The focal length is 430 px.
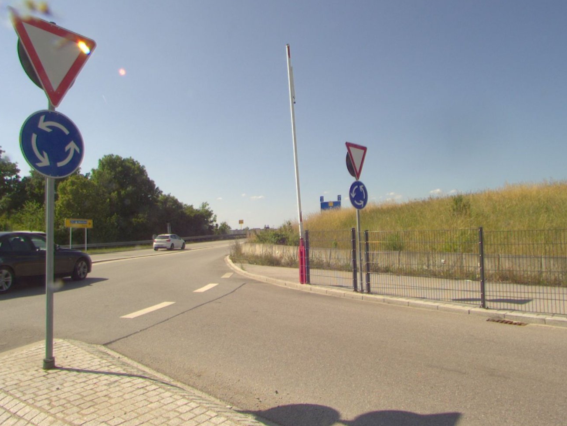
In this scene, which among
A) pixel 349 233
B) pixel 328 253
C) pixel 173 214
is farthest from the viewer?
pixel 173 214

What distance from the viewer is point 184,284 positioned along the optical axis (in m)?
11.1

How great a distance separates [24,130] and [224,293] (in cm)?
665

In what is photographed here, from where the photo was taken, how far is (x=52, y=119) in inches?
150

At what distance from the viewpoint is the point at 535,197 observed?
2096 centimetres

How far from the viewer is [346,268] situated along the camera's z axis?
15.1 metres

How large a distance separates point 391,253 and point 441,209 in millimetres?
9036

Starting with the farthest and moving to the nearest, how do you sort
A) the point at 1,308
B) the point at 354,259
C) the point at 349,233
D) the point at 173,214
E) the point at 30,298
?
the point at 173,214
the point at 349,233
the point at 354,259
the point at 30,298
the point at 1,308

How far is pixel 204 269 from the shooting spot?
15.8 m

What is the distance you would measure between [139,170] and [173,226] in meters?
10.9

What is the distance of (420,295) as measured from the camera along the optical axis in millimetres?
9204

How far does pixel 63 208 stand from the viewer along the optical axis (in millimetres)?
46994

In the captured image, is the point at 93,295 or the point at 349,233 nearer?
the point at 93,295

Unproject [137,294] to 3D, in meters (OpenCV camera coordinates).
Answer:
(-3.27, 1.75, 9.44)

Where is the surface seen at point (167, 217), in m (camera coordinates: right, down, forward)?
(-17.39, 0.59, 63.45)

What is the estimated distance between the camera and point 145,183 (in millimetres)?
65426

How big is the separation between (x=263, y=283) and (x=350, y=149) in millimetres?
4360

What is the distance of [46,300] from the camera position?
28.2 ft

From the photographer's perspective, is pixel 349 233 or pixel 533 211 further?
pixel 349 233

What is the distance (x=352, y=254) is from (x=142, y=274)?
24.0 ft

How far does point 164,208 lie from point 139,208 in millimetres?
3944

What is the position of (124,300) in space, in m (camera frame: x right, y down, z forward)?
(-3.23, 1.72, 8.58)

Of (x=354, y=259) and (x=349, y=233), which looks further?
(x=349, y=233)
